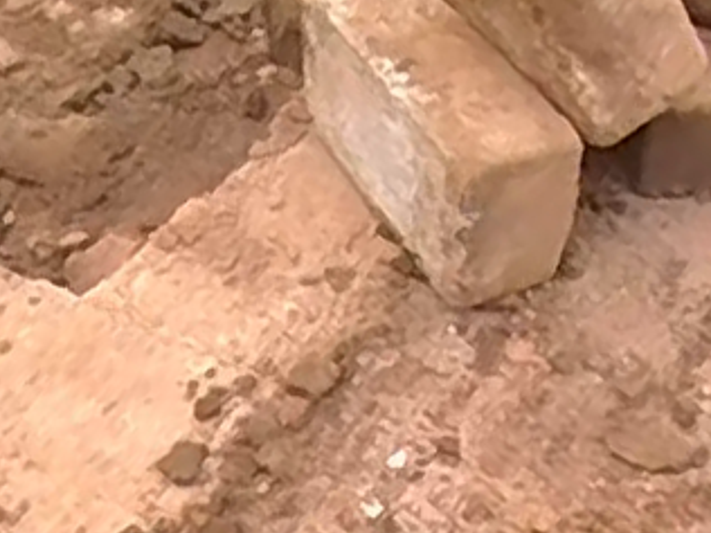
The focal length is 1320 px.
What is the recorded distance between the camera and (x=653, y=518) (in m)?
0.663

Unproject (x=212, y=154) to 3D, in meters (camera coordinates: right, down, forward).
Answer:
(-0.107, -0.084, 0.994)

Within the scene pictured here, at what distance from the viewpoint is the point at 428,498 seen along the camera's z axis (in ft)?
2.233

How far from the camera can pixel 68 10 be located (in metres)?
1.140

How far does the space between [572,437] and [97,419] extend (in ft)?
0.849

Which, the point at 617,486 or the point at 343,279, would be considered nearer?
the point at 617,486

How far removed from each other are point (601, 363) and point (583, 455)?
0.067m

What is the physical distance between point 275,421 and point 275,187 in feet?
0.619

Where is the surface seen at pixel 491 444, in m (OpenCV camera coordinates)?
(0.073, 0.096, 0.702)

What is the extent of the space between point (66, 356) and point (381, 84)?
0.778ft

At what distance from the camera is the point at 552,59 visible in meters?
0.690

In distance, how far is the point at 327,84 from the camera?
2.697 feet

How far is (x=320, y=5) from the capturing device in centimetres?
80.5

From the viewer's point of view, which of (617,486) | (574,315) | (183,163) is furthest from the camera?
(183,163)

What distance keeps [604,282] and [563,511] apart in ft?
0.553

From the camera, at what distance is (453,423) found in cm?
71.3

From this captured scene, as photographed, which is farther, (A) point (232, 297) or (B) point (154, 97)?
(B) point (154, 97)

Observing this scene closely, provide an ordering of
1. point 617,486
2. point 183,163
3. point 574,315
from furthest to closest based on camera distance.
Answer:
point 183,163 > point 574,315 > point 617,486

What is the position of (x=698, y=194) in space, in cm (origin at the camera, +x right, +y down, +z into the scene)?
(21.7, -4.6, 82.1)

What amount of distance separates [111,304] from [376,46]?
0.217m

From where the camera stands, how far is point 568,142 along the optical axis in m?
0.712

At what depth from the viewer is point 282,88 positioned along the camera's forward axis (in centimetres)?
103.2

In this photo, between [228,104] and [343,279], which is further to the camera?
[228,104]
